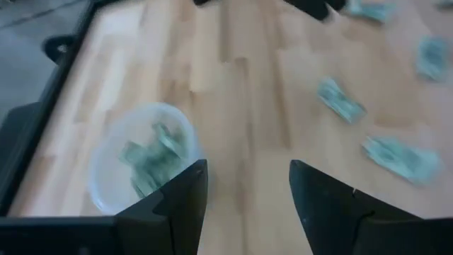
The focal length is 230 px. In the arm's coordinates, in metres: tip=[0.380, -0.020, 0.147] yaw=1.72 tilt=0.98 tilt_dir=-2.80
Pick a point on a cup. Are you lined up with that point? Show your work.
Cup: at (141, 166)
Going straight down, the gripper lands at: (277, 227)
Error right in the picture ≈ -0.115 m
Error up in the picture ≈ 0.046 m
Picture right, in the arm's axes = (cos(yaw), sin(yaw)) = (cos(1.72), sin(1.72)) = (-0.149, 0.989)
Picture up, in the arm's axes = (-sin(yaw), cos(yaw)) = (-0.989, -0.149)
Move = error right * picture right + error up * picture up = -0.115 * (-0.149, 0.989) + 0.046 * (-0.989, -0.149) = (-0.028, -0.121) m
Goal = tip + move = (0.380, -0.020) + (-0.028, -0.121) = (0.352, -0.141) m
Length of the move = sqrt((-0.028)^2 + (-0.121)^2) = 0.124 m
Lined up (within 0.02 m)? 0.124 >= 0.02, so no
